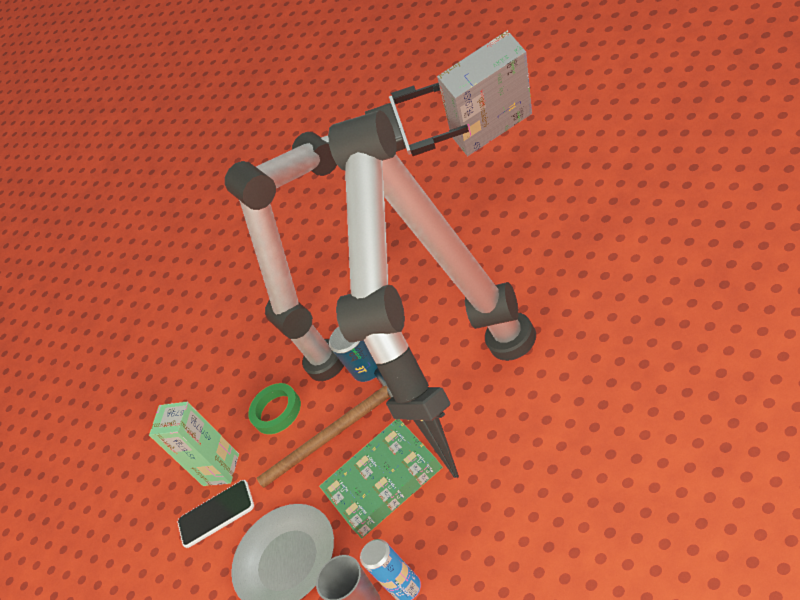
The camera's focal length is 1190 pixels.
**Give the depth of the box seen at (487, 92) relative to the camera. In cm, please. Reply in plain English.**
From the lens, the box seen at (487, 92) is about 227cm away.

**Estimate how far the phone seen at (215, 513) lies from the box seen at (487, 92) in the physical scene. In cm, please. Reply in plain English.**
As the crow flies, the box seen at (487, 92) to the phone seen at (215, 513) is 97cm.

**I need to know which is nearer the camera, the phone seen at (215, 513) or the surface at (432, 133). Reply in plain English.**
Between the phone seen at (215, 513) and the surface at (432, 133), the one closer to the camera is the phone seen at (215, 513).

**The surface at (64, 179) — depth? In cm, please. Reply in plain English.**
Along the camera's viewing axis, the surface at (64, 179) is 335cm out.

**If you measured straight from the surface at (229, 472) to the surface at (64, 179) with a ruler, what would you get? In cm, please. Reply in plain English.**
The 3D distance between the surface at (229, 472) and the surface at (64, 179) comes to 135cm.

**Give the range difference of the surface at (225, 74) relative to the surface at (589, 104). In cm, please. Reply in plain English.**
The depth of the surface at (225, 74) exceeds that of the surface at (589, 104) by 74cm.

